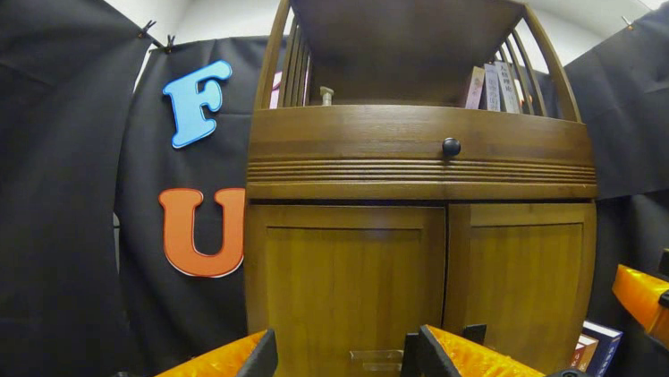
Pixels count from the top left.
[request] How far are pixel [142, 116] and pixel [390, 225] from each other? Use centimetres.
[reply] 90.5 cm
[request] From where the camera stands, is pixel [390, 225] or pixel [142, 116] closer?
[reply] pixel [390, 225]
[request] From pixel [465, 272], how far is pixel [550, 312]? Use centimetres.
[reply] 17.3 cm
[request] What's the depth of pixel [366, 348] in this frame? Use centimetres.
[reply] 32.3 cm
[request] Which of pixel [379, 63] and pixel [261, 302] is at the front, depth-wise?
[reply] pixel [261, 302]
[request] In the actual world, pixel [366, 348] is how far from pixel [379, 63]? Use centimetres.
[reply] 80.4 cm
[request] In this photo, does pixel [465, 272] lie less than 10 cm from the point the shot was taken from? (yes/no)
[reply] no
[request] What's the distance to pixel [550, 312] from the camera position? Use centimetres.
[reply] 29.8 cm
